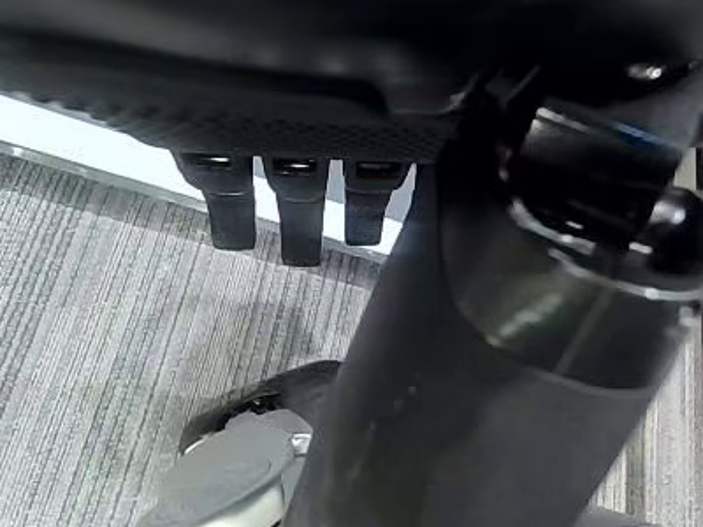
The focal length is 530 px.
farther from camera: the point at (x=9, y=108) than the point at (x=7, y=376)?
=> No.
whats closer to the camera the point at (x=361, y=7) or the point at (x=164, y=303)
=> The point at (x=361, y=7).
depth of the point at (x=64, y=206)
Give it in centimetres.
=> Roughly 57.4 cm.
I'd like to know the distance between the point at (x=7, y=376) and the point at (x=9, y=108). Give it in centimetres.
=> Roughly 25.8 cm.
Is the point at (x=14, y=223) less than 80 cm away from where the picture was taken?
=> Yes.
